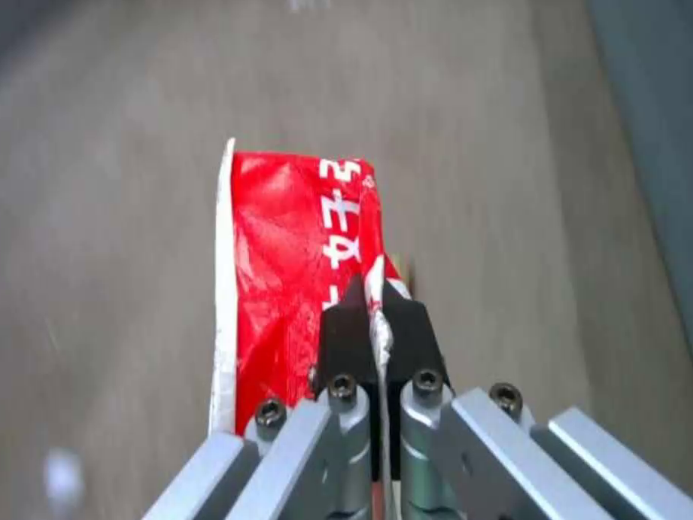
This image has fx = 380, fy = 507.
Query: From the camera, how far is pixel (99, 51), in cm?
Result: About 84.1 cm.
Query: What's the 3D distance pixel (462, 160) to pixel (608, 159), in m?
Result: About 0.246 m.
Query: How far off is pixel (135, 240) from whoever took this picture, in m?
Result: About 0.551 m.
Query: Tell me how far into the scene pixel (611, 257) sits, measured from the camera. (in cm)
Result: About 52.6 cm.
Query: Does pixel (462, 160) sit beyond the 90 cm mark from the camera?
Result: No.
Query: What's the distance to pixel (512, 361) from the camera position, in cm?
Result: About 45.0 cm.
